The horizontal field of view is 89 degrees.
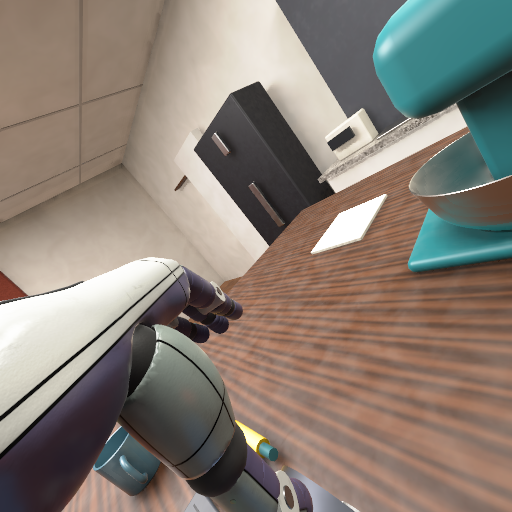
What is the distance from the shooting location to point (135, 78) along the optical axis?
9.842ft

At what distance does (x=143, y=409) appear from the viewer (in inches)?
2.74

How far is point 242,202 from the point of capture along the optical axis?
2.663 metres

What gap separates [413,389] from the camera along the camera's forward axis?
323mm

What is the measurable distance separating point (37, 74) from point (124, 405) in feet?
10.161

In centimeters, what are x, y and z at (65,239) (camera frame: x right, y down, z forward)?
(-296.2, -25.7, 402.0)

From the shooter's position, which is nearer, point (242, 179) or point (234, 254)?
point (242, 179)

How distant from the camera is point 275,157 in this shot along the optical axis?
6.855 ft

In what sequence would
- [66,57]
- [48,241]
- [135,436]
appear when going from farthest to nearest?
[48,241]
[66,57]
[135,436]

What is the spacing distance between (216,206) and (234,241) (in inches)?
29.87

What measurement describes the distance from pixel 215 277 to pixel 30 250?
293.7 centimetres

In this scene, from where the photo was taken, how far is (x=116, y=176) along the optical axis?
464.0 cm

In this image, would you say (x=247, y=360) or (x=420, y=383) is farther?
(x=247, y=360)

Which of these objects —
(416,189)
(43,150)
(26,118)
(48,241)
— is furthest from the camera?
(48,241)

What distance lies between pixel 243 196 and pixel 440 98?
2286mm

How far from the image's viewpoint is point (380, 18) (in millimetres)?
1529

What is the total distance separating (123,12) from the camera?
7.136 ft

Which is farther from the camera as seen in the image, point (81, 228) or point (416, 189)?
point (81, 228)

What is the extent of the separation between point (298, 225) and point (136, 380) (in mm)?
1341

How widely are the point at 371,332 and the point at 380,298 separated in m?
0.084

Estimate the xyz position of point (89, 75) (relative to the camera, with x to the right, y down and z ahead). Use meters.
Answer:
(-1.608, -1.743, 2.496)

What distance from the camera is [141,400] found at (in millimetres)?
69

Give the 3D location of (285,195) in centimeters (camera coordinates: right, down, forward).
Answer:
(25.9, -53.2, 227.3)
